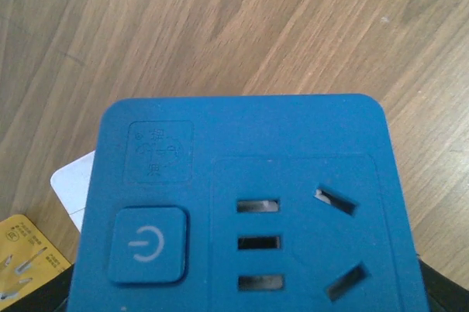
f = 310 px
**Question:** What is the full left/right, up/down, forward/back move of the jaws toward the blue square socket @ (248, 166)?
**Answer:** Approximately 0.0 centimetres left, 4.1 centimetres up and 2.3 centimetres back.

